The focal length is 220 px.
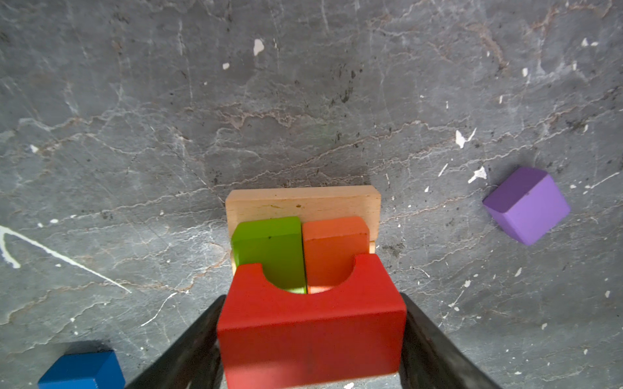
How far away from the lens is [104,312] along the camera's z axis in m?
0.134

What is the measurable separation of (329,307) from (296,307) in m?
0.011

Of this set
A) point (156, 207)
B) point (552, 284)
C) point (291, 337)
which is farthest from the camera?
point (552, 284)

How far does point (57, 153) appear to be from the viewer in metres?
0.103

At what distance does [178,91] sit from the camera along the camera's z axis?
0.098 metres

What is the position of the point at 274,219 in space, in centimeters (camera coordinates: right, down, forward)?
(-1.7, 1.1, 10.6)

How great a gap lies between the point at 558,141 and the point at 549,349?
0.165 m

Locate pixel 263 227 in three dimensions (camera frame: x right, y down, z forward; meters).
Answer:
(-0.021, 0.013, 0.101)

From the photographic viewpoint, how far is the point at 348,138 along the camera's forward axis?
4.41 inches

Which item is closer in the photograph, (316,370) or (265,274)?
(316,370)

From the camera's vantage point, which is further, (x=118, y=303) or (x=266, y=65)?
(x=118, y=303)

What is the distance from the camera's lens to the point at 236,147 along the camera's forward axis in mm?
109

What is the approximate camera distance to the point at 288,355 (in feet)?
0.243

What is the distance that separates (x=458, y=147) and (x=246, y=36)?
0.388 feet

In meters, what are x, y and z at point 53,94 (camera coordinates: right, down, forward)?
(-0.112, -0.041, 0.095)

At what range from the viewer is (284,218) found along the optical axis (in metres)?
0.106

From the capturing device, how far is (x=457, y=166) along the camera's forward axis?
12.2cm

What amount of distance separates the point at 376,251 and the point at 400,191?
1.48 inches

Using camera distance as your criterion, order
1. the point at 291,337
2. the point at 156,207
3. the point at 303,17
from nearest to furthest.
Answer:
the point at 291,337, the point at 303,17, the point at 156,207

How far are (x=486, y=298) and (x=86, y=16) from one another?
0.865 feet

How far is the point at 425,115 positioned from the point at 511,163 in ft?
0.202

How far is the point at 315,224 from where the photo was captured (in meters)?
0.105

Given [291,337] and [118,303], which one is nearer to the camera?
[291,337]
